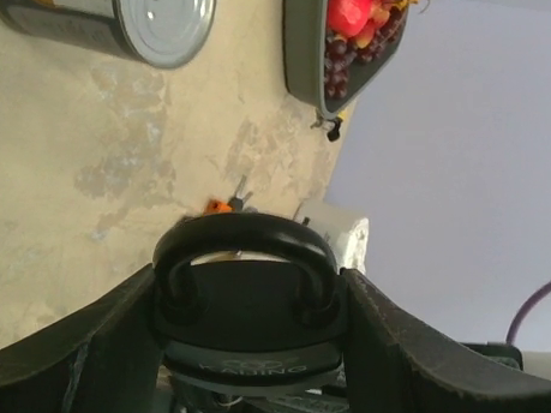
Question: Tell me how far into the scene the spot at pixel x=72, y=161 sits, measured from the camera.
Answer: Around 35.1 centimetres.

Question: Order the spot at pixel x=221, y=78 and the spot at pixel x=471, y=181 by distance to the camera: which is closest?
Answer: The spot at pixel x=221, y=78.

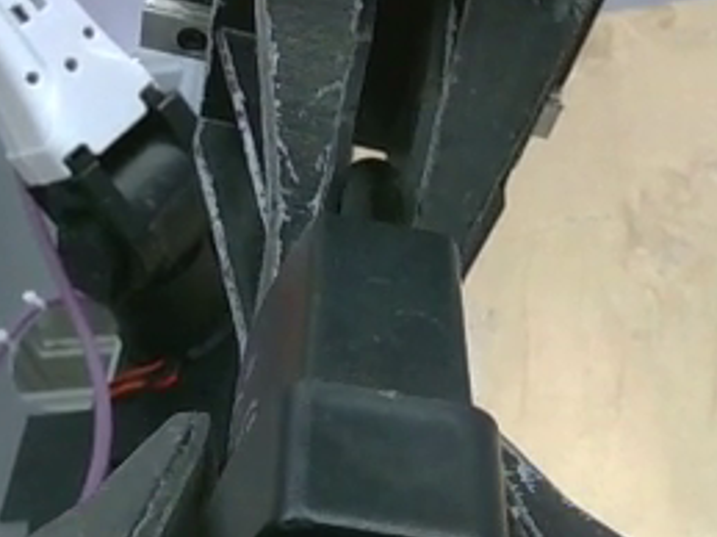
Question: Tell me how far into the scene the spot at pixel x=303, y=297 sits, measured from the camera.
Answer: Around 11.1 centimetres.

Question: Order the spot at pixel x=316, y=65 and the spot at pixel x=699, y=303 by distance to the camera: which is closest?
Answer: The spot at pixel x=316, y=65.

